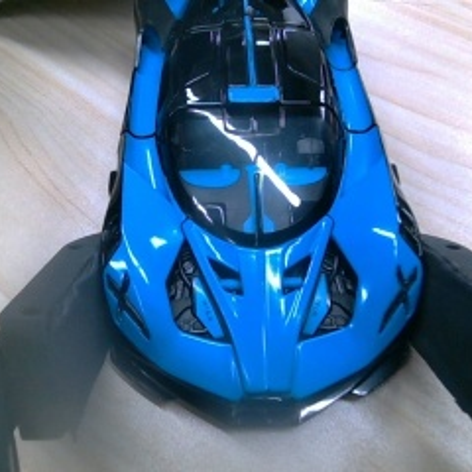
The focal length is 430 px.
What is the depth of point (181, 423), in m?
0.092
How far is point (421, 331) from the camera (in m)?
0.082
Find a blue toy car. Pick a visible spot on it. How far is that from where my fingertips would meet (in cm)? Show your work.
Where the fingertips would meet: at (253, 260), depth ≈ 11.2 cm
Blue toy car: at (262, 276), depth ≈ 7.5 cm
Ahead = object depth - fingertip depth = 7.5 - 11.2 = -3.7 cm
Right of the fingertips ≈ -0.1 cm
Down from the fingertips ≈ 0.1 cm
Straight-line distance = sqrt(ahead^2 + right^2 + down^2) = sqrt((-3.7)^2 + (-0.1)^2 + 0.1^2) = 3.7 cm
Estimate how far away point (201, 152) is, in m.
0.084
